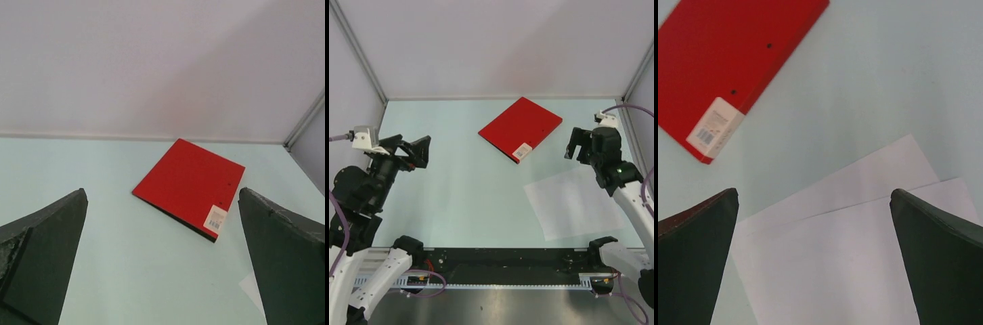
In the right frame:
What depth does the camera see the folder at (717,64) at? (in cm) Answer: 38.6 cm.
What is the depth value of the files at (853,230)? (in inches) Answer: 13.5 in.
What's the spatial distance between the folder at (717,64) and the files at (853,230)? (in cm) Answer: 30.7 cm.
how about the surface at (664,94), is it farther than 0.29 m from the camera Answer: Yes.
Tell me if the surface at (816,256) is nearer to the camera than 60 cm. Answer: Yes.
